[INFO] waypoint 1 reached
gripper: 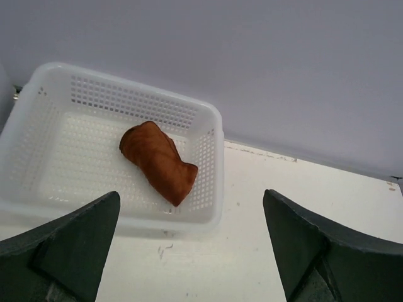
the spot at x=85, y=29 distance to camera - 369mm.
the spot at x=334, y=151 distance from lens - 683mm.
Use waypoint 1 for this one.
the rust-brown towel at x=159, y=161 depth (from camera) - 464mm.
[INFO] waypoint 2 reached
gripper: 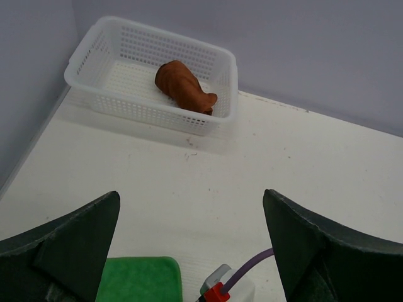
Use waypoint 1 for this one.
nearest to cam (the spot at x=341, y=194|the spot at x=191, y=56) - The spot at x=191, y=56.
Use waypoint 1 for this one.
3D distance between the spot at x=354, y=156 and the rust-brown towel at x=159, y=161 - 573mm.
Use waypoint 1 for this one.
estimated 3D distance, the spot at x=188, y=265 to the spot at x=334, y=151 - 499mm.
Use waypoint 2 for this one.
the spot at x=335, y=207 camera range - 589mm.
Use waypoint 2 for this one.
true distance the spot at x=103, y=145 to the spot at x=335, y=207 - 555mm.
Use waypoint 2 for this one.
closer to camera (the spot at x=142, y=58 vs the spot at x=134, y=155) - The spot at x=134, y=155.
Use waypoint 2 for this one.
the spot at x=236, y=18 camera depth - 577mm.
